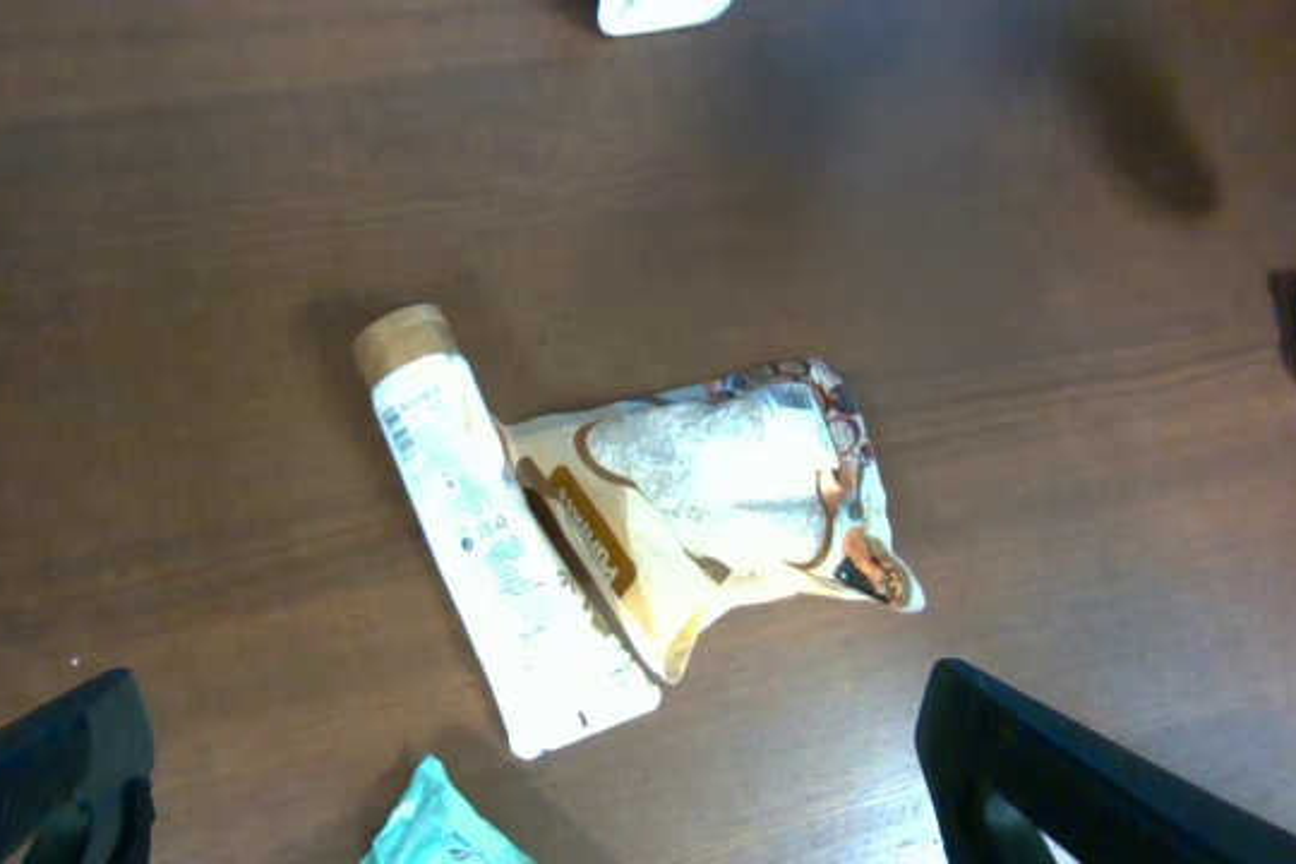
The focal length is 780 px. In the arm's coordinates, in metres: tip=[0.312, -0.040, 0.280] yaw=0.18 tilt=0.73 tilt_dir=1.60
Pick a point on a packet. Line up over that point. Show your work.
Packet: at (711, 488)
Spot straight below the gripper: (455, 658)
Offset right in the picture ≈ 0.123 m
Offset up in the picture ≈ 0.081 m
Picture right, in the arm's axes = (cos(yaw), sin(yaw)) = (cos(0.18), sin(0.18)) = (0.984, 0.179)
Picture up, in the arm's axes = (-sin(yaw), cos(yaw)) = (-0.179, 0.984)
Move = offset right * picture right + offset up * picture up = 0.123 * (0.984, 0.179) + 0.081 * (-0.179, 0.984) = (0.107, 0.102) m
New position = tip + move = (0.312, -0.040) + (0.107, 0.102) = (0.419, 0.062) m
Distance to move = sqrt(0.107^2 + 0.102^2) = 0.148 m
Already lined up (within 0.02 m)? 0.148 >= 0.02, so no
